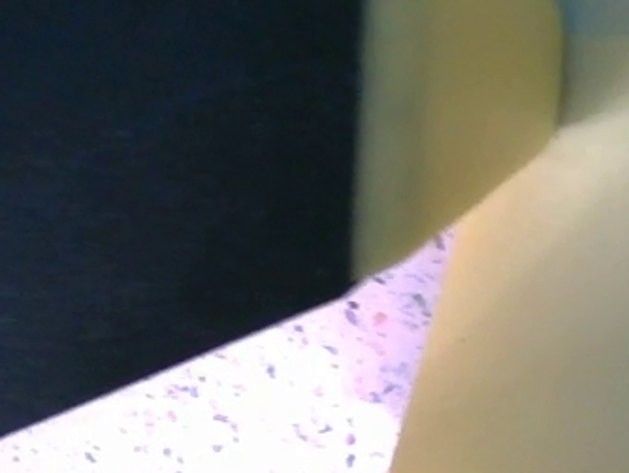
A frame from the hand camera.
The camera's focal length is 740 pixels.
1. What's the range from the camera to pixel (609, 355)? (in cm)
Roughly 8.8 centimetres.
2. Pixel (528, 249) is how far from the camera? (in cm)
It's roughly 9.3 centimetres from the lens.
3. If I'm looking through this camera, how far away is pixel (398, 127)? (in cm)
Depth: 5.7 centimetres.
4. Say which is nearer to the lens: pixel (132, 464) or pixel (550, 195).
Pixel (550, 195).
